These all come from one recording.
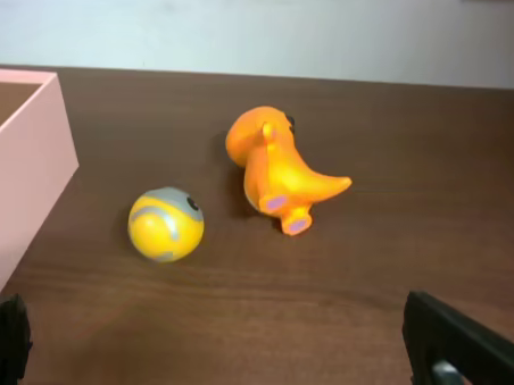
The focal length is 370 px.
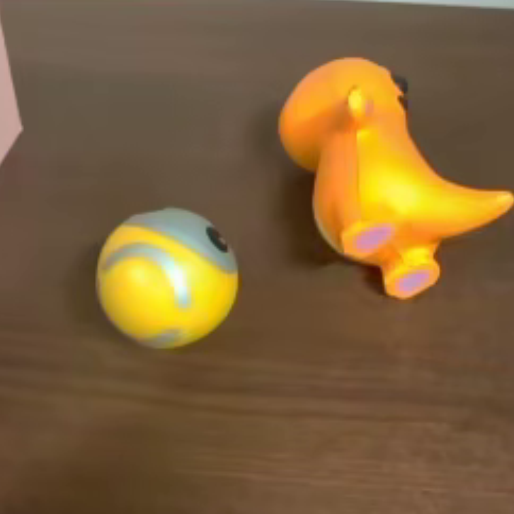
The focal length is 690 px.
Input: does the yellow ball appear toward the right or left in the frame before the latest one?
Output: left
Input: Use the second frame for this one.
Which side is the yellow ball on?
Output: left
